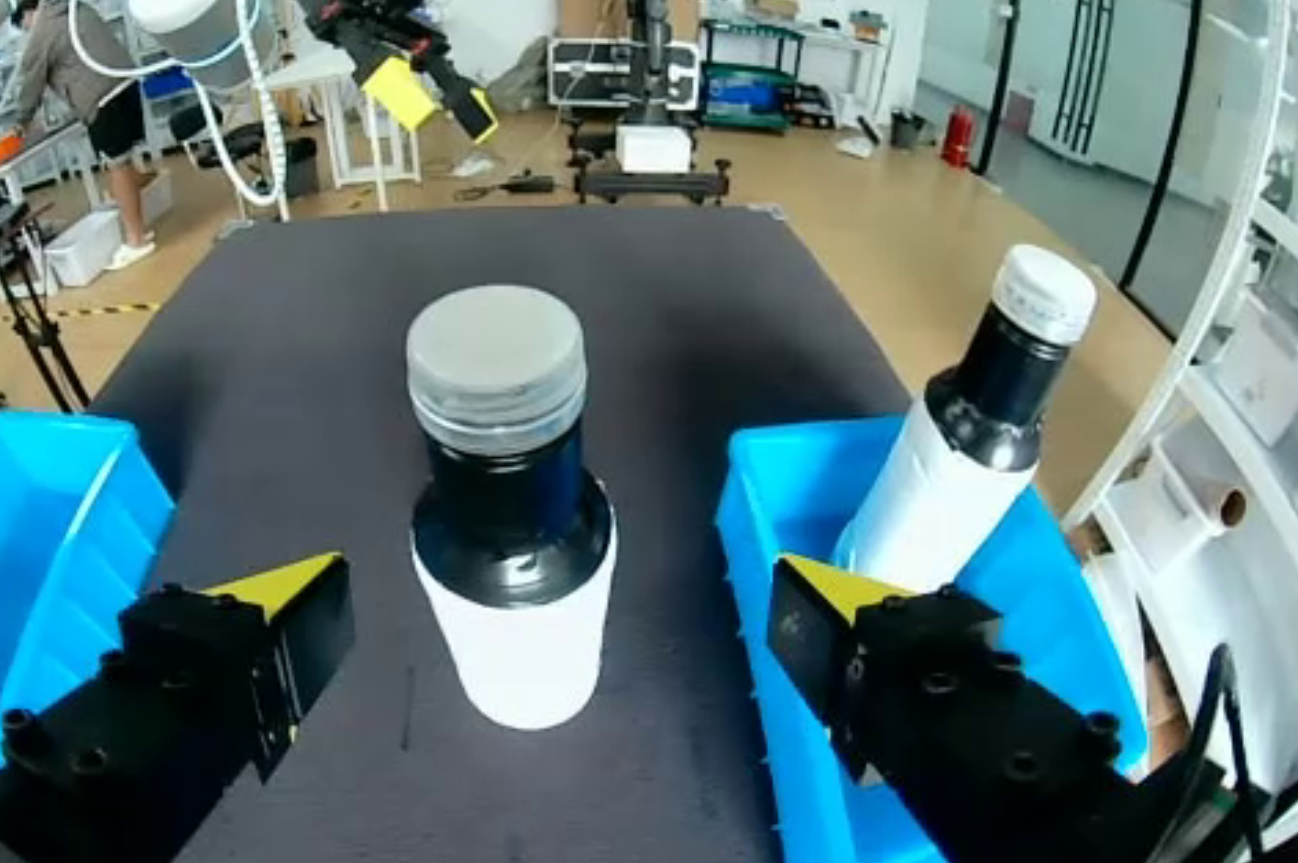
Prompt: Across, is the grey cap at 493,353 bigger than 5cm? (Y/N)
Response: N

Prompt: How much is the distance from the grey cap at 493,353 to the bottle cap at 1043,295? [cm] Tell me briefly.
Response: About 17.7cm apart.

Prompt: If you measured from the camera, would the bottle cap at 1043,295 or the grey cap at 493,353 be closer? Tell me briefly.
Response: Looks like the grey cap.

